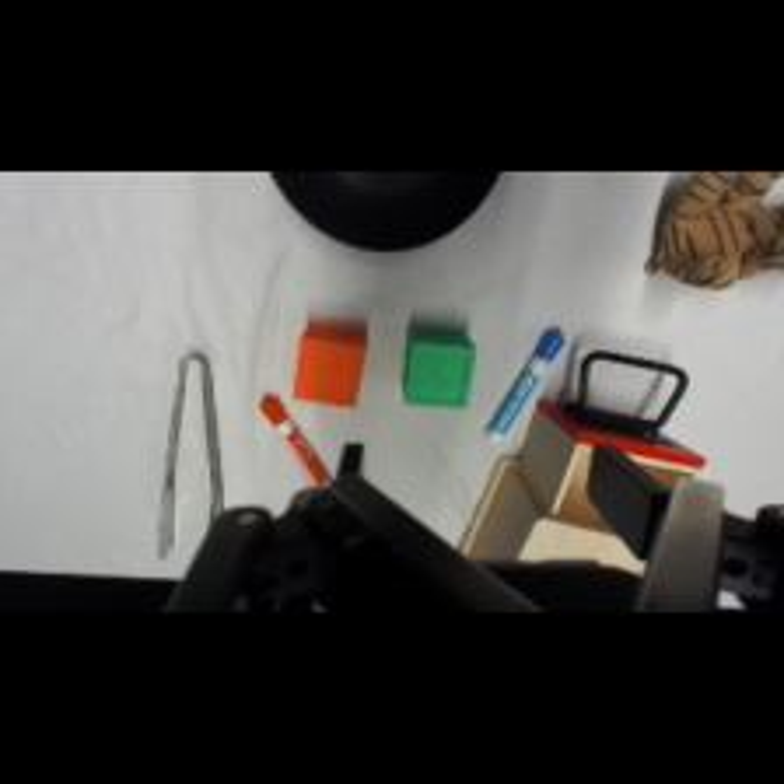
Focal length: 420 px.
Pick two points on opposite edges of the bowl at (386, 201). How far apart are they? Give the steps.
True span: about 12.9 cm
Edge pixels: (299, 212), (478, 208)
Apparent span = sqrt((478 - 299)^2 + (212 - 208)^2) = 179 px
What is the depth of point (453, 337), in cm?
38.1
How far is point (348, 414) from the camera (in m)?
0.43
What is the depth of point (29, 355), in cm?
39.4
